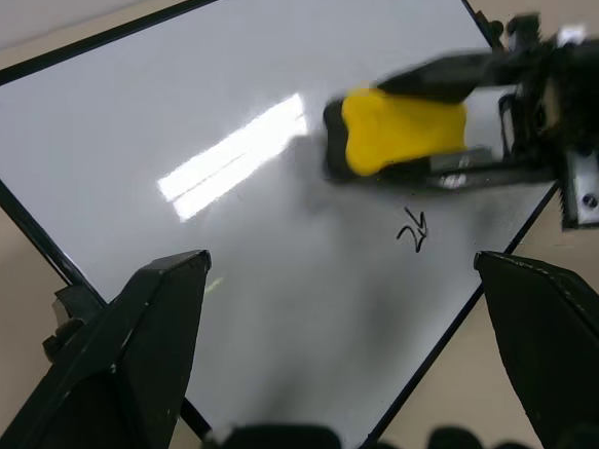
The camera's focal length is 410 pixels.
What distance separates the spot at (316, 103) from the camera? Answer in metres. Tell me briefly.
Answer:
The camera is 0.195m from the spot at (316, 103).
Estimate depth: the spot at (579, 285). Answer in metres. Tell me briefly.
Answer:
0.073m, roughly.
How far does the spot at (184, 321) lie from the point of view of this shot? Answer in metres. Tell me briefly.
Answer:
0.087m.
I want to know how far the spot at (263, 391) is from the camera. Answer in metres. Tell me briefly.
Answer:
It's roughly 0.153m from the lens.
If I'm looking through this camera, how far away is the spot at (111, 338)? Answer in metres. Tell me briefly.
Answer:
Roughly 0.063m.
